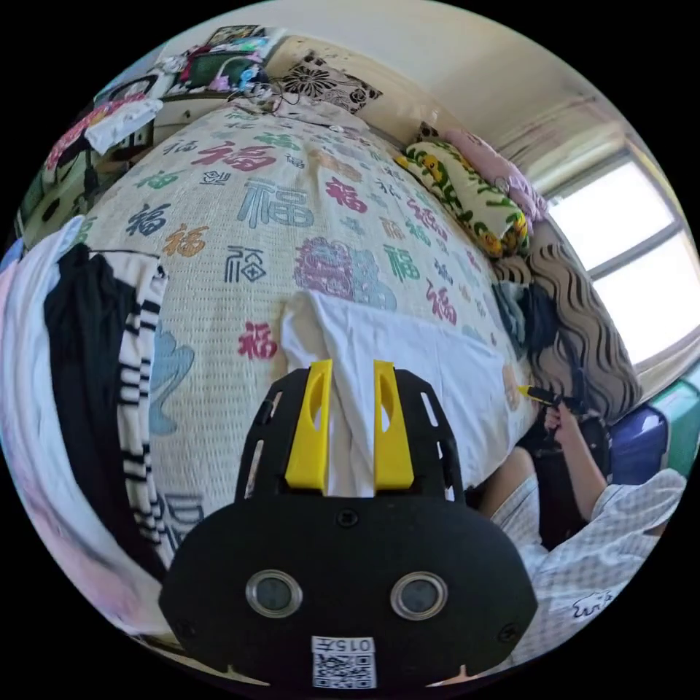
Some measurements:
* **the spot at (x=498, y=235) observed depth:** 88.1 centimeters
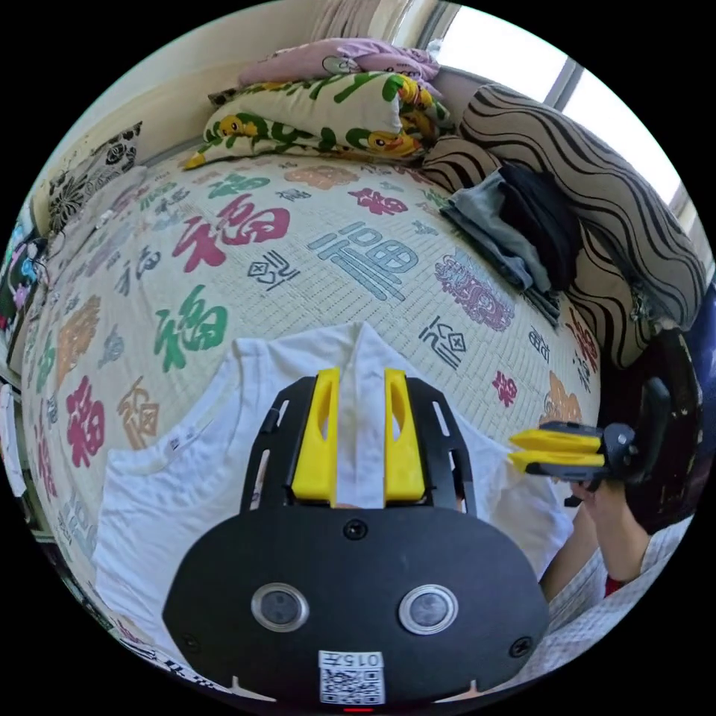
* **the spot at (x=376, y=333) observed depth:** 26.4 centimeters
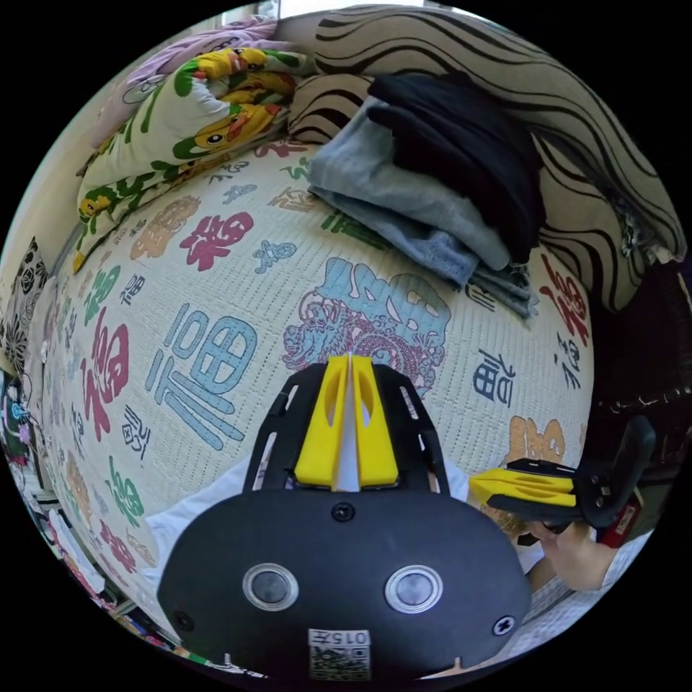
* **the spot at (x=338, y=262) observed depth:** 25.6 centimeters
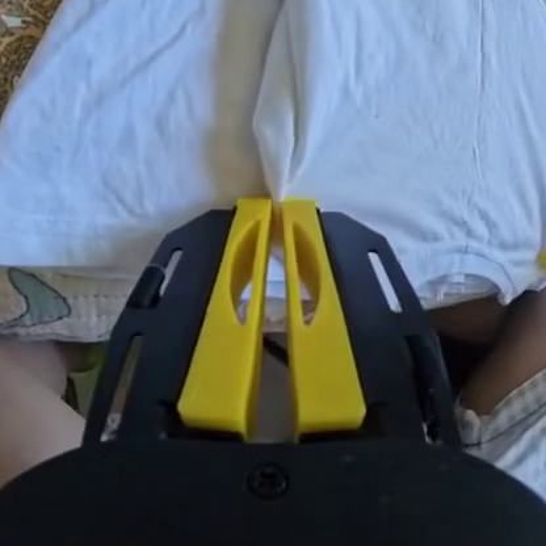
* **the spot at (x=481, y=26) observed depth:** 25.2 centimeters
